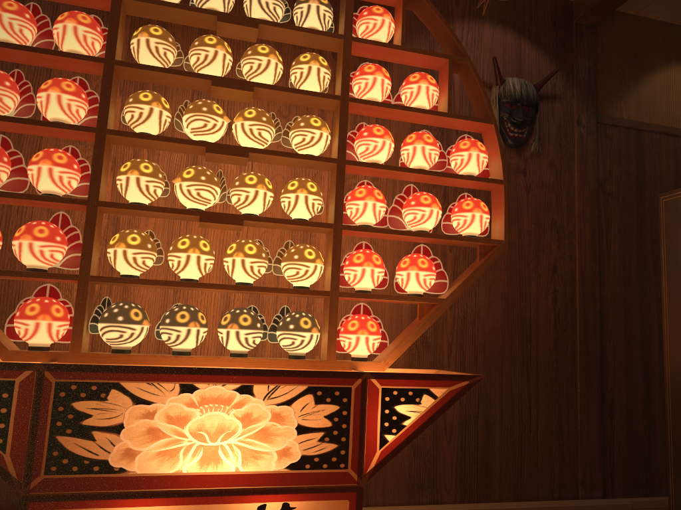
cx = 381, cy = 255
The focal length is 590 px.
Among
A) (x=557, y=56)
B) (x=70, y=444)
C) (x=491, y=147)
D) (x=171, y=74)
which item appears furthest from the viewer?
(x=557, y=56)

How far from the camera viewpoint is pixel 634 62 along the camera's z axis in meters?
3.15

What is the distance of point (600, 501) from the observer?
267cm

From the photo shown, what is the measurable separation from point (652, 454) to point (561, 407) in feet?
1.81

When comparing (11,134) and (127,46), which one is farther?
(127,46)

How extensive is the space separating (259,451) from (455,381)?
618 mm

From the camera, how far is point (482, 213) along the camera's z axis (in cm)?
205

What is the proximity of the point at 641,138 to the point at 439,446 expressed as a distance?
1.91 m

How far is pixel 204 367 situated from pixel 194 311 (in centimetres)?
21

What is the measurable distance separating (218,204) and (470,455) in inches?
60.6

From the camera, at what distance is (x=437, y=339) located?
2.62m

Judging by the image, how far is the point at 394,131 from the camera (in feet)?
8.86

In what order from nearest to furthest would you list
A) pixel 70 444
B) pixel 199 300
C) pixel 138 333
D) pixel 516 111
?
pixel 70 444 < pixel 138 333 < pixel 199 300 < pixel 516 111

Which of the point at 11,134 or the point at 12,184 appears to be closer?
the point at 12,184

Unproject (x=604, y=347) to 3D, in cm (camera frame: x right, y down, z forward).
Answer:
(108, 45, 286)

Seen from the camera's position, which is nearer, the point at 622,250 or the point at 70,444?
the point at 70,444

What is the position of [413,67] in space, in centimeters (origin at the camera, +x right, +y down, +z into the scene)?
(15, -89, 277)

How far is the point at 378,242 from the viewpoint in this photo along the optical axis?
2604 mm

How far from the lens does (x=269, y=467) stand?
1.63m

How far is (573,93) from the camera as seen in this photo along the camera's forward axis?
301cm

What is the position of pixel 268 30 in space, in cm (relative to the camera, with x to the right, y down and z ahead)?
(-38, -75, 197)

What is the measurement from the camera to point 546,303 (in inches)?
110

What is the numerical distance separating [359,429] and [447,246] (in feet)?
3.88
